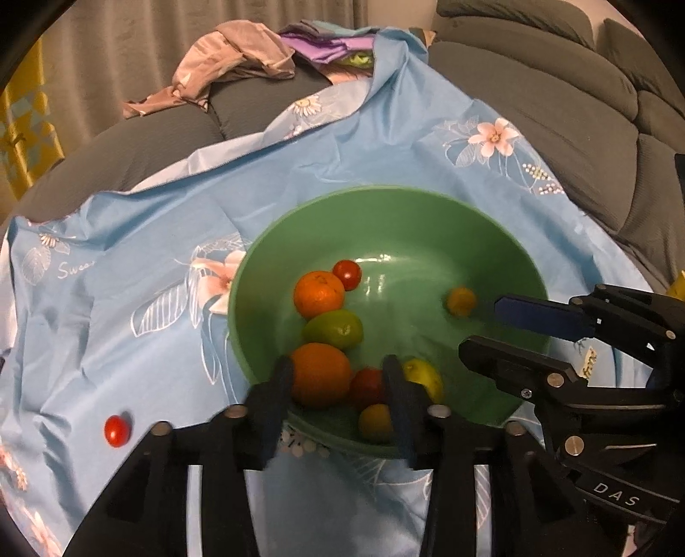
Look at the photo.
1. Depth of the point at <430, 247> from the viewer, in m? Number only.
0.234
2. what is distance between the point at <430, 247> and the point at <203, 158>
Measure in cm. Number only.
41.4
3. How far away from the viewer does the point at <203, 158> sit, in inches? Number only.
15.1
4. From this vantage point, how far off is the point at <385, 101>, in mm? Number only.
464
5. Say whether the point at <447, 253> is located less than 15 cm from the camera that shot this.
No.
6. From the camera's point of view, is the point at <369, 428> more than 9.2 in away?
No.
